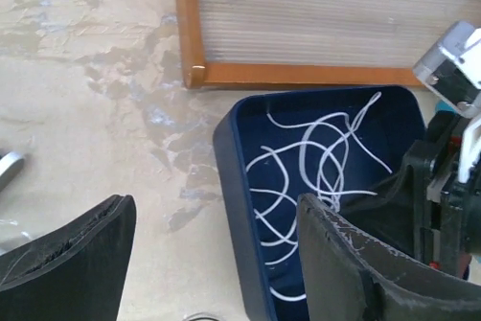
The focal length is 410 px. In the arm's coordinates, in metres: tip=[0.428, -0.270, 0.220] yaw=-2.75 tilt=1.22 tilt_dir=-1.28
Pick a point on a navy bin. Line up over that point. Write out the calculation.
Navy bin: at (392, 127)
Spot straight below the gripper: (153, 252)
Offset right in the image ≈ 0.224 m
Offset up in the image ≈ 0.126 m
Image right, in the arm's axes = (cos(yaw), sin(yaw)) = (cos(-2.75), sin(-2.75)) = (-0.924, -0.382)
Image up, in the arm's axes = (-sin(yaw), cos(yaw)) = (0.382, -0.924)
Move = offset right × image right + offset up × image up = 0.224 × (-0.924, -0.382) + 0.126 × (0.382, -0.924) = (-0.159, -0.202) m
New position = tip + move = (0.428, -0.270) + (-0.159, -0.202) = (0.269, -0.472) m
Length of the move = √((-0.159)² + (-0.202)²) = 0.257 m
Lined up before the move (within 0.02 m)? 0.257 ≥ 0.02, so no
